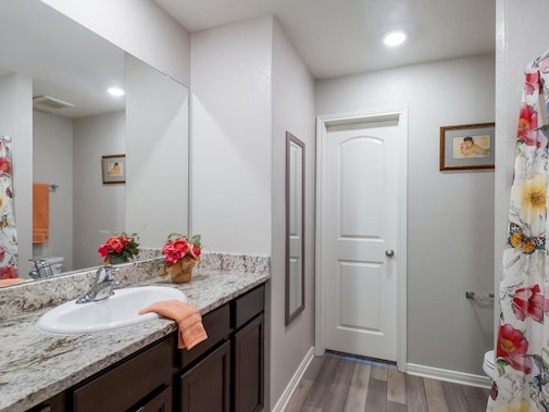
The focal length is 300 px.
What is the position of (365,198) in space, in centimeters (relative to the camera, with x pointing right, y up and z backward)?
(80, 6, -258)

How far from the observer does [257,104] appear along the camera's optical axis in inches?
72.2

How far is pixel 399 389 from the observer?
6.94 feet

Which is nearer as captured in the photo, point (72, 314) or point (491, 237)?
point (72, 314)

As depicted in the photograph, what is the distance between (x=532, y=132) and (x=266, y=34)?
1.46 m

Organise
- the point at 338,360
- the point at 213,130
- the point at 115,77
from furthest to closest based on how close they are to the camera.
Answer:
the point at 338,360, the point at 213,130, the point at 115,77

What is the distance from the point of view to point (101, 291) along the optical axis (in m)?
1.29

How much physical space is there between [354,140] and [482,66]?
41.0 inches

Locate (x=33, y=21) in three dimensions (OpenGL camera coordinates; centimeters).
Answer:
(-96, 74, -122)

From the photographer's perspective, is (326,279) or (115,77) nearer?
(115,77)

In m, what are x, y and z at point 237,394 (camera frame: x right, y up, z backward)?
(-0.18, -0.94, -1.47)

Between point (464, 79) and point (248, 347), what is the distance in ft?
7.94

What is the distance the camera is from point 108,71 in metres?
1.54

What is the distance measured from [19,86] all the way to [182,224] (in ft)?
3.40

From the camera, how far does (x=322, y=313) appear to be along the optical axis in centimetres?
263

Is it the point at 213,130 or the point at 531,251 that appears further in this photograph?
the point at 213,130

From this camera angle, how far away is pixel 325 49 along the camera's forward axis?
2.20m

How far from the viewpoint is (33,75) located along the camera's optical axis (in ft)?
4.09

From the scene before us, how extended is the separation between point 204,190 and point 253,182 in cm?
37

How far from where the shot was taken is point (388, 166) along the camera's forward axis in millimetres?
2512

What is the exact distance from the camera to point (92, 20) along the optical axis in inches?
56.1

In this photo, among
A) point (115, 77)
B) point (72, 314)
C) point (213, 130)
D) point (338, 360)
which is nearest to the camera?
point (72, 314)

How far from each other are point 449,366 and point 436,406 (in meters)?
0.41
